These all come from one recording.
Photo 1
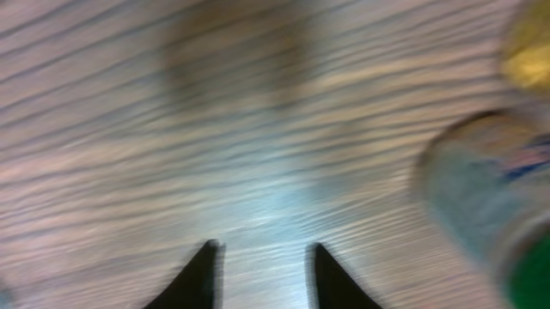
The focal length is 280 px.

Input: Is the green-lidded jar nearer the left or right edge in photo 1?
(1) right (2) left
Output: 1
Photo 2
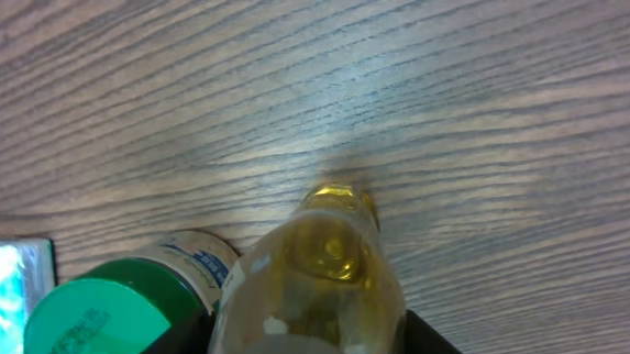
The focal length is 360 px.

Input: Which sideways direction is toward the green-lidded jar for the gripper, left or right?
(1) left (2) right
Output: 1
